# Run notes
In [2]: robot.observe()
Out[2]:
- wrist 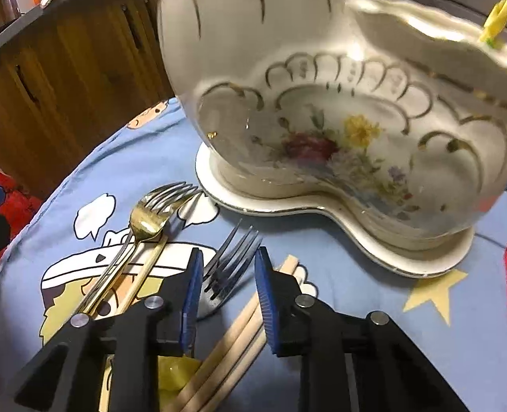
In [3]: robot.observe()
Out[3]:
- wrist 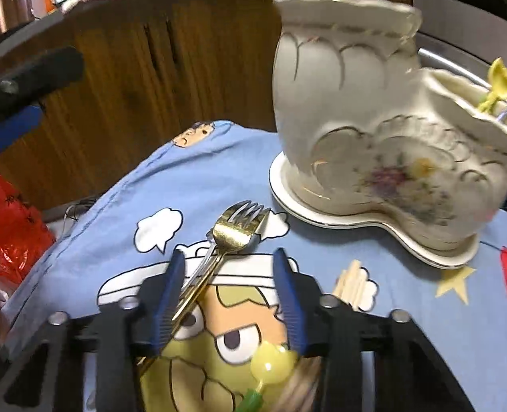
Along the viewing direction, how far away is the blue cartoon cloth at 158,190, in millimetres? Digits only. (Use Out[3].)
213

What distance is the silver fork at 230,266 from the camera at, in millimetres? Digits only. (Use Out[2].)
135

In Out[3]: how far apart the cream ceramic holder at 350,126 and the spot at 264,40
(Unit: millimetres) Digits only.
721

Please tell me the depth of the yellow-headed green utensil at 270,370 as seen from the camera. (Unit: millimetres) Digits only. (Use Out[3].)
114

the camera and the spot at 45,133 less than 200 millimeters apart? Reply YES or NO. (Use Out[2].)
NO

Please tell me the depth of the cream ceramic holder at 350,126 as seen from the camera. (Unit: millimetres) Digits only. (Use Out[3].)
106

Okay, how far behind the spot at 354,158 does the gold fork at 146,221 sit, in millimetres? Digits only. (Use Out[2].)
59

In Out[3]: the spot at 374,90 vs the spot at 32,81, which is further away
spot at 374,90

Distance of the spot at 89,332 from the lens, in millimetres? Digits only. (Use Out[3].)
60

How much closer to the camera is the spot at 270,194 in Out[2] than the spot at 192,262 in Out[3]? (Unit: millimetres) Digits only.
35

